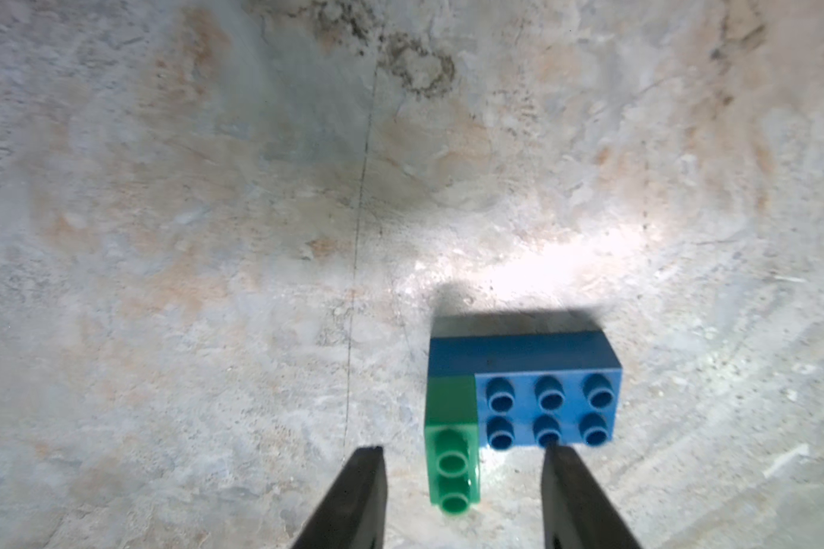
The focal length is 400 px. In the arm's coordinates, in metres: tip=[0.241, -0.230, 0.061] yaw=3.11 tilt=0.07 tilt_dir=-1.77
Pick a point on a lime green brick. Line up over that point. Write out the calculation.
Lime green brick: pixel (450, 403)
Spot straight below the gripper: (459, 323)
Offset right in the picture ≈ -0.004 m
Offset up in the picture ≈ -0.007 m
Picture right, in the arm's axes = (cos(yaw), sin(yaw)) = (cos(3.11), sin(3.11)) = (-1.000, 0.032)
Picture up, in the arm's axes = (-sin(yaw), cos(yaw)) = (-0.032, -1.000)
Move = offset right * picture right + offset up * picture up = -0.004 * (-1.000, 0.032) + (-0.007) * (-0.032, -1.000) = (0.004, 0.007) m
Goal = tip + move = (0.241, -0.230) + (0.004, 0.007) = (0.245, -0.223) m
Distance to move = sqrt(0.004^2 + 0.007^2) = 0.008 m
Lined up to begin with (within 0.02 m)? 0.008 < 0.02, so yes
